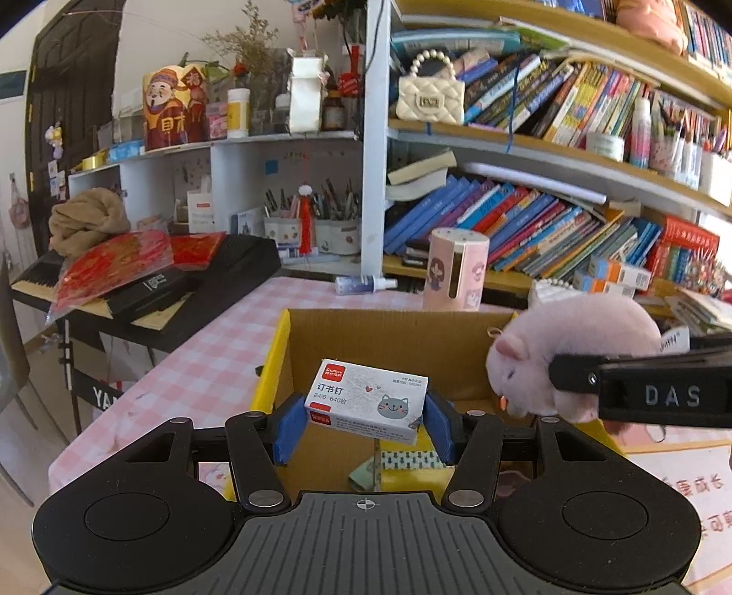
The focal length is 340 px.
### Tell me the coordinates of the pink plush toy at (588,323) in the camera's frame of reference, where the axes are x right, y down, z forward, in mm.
[106, 3, 140]

